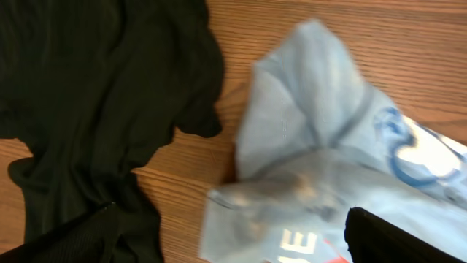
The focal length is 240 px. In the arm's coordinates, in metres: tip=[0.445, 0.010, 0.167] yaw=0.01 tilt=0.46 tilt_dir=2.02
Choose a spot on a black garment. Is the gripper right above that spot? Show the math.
Black garment: pixel (112, 65)
Spot straight below the gripper: (264, 156)
Gap right in the image ≈ -0.161 m
Gap up in the image ≈ 0.097 m
Image right, in the arm's axes = (cos(yaw), sin(yaw)) = (cos(0.01), sin(0.01)) = (1.000, 0.010)
Image up, in the arm's axes = (-sin(yaw), cos(yaw)) = (-0.010, 1.000)
Move = gap right * image right + gap up * image up = -0.161 * (1.000, 0.010) + 0.097 * (-0.010, 1.000) = (-0.162, 0.095) m
Goal = tip + move = (0.445, 0.010) + (-0.162, 0.095) = (0.283, 0.105) m
Distance to move = sqrt((-0.162)^2 + 0.095^2) = 0.188 m
Lined up (within 0.02 m)? 0.188 >= 0.02, so no
